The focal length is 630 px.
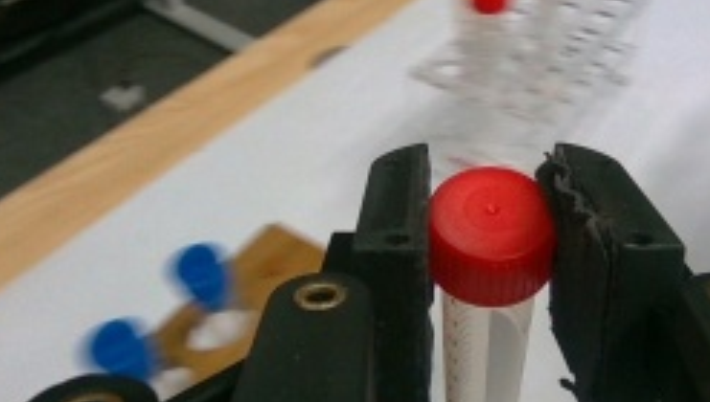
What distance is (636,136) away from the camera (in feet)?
1.274

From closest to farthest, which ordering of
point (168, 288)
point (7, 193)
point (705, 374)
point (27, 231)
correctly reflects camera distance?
point (705, 374) → point (168, 288) → point (27, 231) → point (7, 193)

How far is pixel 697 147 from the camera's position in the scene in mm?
374

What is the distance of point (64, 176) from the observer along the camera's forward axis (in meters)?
0.464

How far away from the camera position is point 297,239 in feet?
0.818

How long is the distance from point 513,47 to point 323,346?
324mm

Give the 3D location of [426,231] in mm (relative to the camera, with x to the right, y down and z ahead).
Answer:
(10, 4, 81)

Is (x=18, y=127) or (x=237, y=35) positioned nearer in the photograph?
(x=18, y=127)

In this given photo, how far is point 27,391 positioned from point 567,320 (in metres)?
0.307

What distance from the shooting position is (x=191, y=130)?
1.590 feet

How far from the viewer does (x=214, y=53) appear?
1691 mm

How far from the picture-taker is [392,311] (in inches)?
3.05

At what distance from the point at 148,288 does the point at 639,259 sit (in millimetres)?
322

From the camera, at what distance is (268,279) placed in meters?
0.237

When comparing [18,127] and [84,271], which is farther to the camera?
[18,127]

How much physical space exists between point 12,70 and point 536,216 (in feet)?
6.362

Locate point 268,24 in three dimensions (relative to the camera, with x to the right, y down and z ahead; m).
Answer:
(-0.234, -0.493, 1.760)

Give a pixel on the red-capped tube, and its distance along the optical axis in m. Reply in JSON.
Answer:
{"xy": [487, 320], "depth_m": 0.094}
